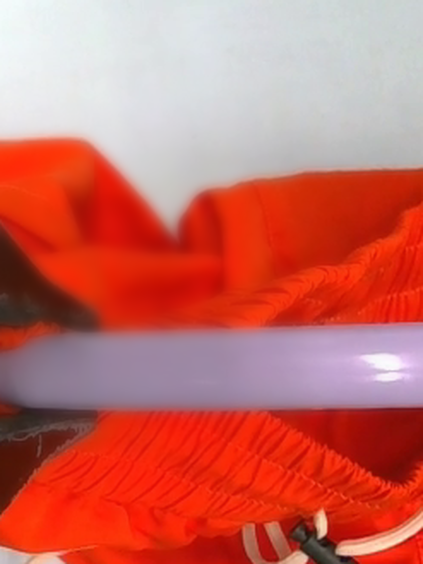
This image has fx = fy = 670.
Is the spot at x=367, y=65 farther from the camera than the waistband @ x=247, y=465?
yes
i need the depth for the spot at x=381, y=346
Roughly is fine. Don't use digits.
ten centimetres
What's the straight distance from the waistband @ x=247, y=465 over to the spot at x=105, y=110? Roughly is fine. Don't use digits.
twenty-six centimetres
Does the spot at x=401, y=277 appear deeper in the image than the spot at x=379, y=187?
no
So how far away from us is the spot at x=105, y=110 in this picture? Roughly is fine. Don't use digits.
thirty-eight centimetres
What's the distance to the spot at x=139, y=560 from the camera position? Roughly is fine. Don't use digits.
twenty-five centimetres
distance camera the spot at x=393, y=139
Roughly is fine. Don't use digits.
thirty-eight centimetres
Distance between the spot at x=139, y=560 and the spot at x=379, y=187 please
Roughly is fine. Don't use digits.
eighteen centimetres
